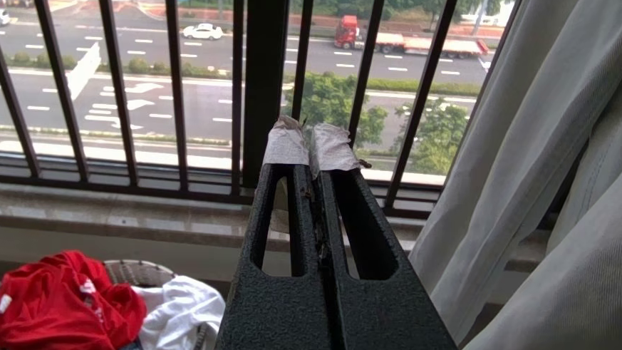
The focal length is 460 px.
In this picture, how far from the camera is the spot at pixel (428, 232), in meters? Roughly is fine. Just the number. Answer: 0.70
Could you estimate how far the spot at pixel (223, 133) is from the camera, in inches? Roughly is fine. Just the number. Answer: 43
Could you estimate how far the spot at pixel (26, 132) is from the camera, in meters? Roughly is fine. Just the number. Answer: 1.02
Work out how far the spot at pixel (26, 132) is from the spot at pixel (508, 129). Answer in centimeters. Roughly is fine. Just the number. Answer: 102
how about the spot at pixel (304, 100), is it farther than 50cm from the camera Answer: yes
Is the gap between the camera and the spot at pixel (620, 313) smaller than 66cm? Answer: yes
